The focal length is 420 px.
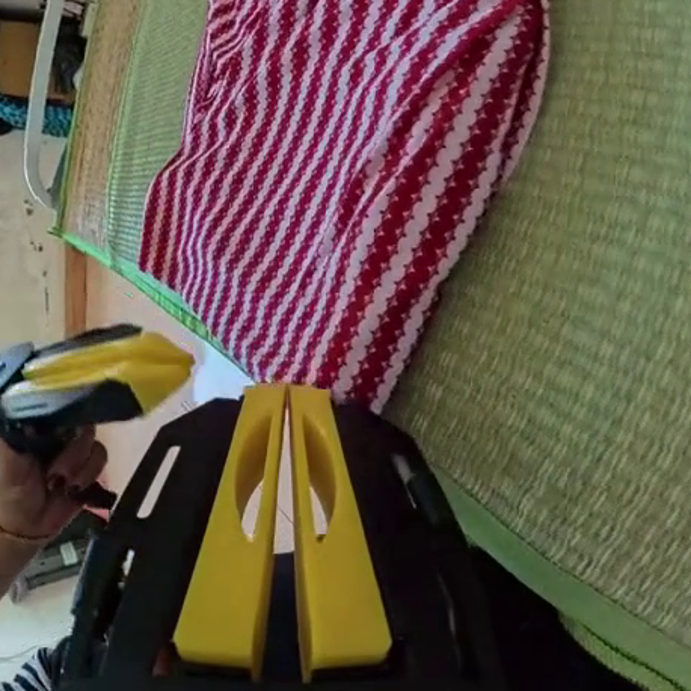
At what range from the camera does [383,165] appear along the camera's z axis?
16.2 cm

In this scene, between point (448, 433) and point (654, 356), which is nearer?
point (654, 356)

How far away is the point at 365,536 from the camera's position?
7.5 centimetres

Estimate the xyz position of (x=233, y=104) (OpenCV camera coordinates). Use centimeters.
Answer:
(-6.8, -16.0, 25.1)

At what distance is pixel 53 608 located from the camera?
7.353 feet

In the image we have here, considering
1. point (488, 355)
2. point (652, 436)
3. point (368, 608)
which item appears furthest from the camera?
point (488, 355)

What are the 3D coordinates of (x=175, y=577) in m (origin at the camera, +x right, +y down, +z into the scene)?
(-0.028, 0.039, 0.061)

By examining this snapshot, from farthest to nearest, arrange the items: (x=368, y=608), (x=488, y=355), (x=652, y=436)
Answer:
1. (x=488, y=355)
2. (x=652, y=436)
3. (x=368, y=608)

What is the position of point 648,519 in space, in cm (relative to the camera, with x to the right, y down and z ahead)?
(9.8, 5.0, 11.1)

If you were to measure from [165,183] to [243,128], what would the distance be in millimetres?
84

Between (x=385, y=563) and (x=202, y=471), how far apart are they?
42 millimetres

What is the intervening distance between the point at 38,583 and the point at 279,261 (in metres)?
3.62

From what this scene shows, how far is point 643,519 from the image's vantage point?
0.367 ft

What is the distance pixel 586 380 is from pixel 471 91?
10.7 centimetres

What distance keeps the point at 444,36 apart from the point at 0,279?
2.89 m

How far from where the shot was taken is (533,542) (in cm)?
13.6

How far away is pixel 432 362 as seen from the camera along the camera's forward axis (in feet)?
0.57

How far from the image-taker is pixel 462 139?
5.75 inches

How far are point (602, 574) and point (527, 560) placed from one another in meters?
0.03

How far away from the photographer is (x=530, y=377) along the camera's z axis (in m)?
0.15

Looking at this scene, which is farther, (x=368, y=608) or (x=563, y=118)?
(x=563, y=118)

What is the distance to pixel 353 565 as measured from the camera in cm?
6.9

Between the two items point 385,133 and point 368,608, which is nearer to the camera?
point 368,608
